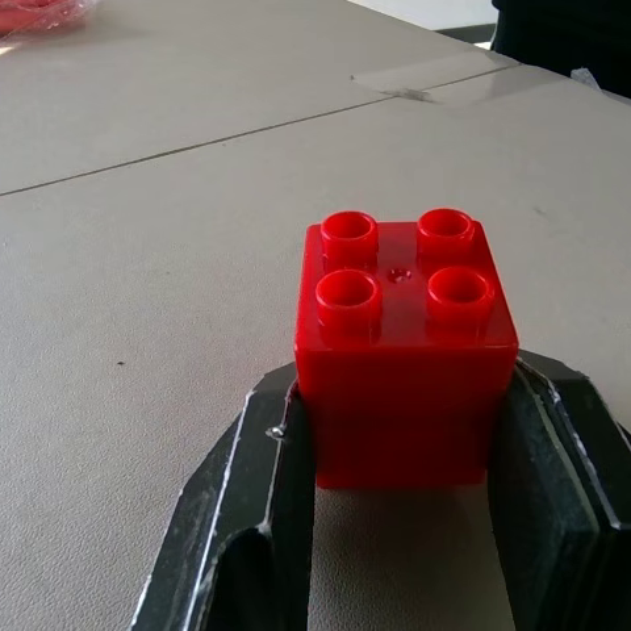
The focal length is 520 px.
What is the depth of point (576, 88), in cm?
26.3
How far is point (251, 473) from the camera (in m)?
0.062
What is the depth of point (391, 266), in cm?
8.4
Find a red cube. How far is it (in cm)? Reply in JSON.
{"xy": [406, 342], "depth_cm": 6.9}
